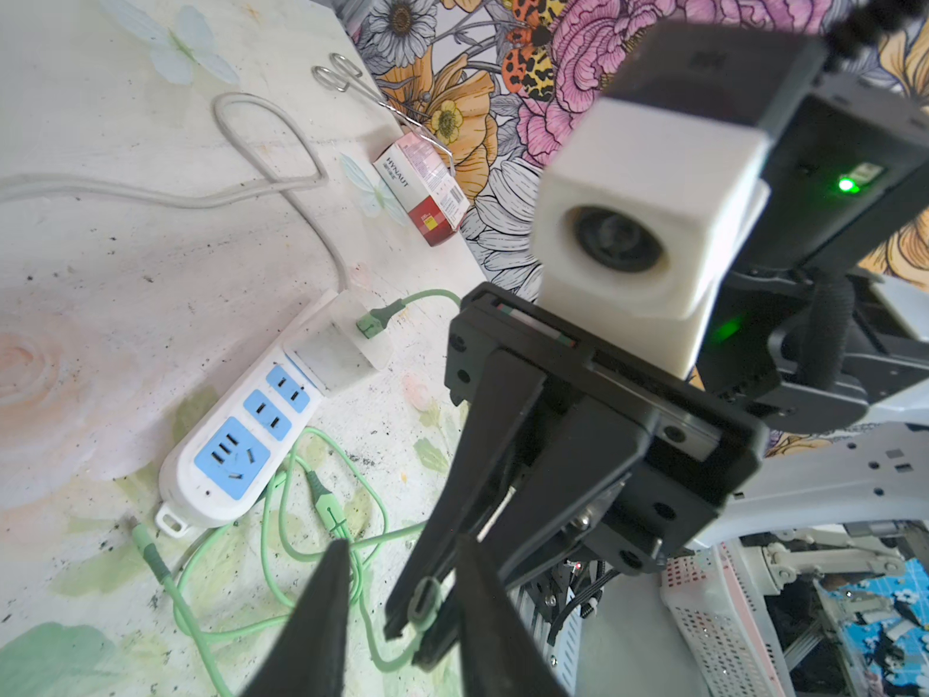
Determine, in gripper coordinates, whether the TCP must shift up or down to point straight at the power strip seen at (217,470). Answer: Down
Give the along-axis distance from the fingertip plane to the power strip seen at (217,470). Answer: Approximately 11 centimetres
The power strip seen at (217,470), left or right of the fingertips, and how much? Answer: 11 centimetres to the left
